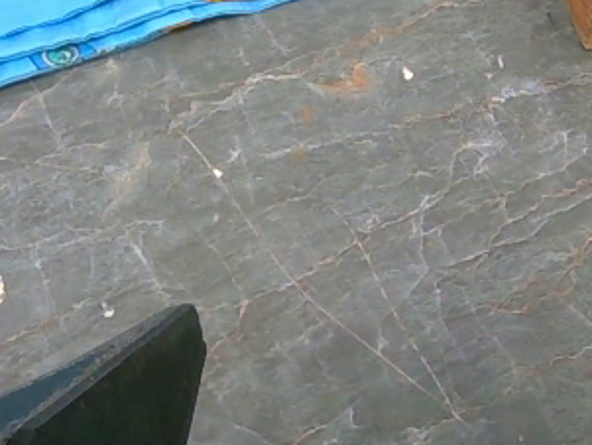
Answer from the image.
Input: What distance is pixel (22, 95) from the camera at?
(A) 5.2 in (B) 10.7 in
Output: B
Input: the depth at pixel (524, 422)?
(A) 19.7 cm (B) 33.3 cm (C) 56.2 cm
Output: A
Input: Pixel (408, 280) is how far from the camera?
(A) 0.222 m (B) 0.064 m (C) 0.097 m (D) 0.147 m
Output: A
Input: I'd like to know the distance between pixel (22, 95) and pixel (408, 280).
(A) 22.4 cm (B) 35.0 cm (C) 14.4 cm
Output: C
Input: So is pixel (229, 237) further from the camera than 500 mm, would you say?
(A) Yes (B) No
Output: B
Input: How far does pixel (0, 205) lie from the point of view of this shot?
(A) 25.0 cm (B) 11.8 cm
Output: A
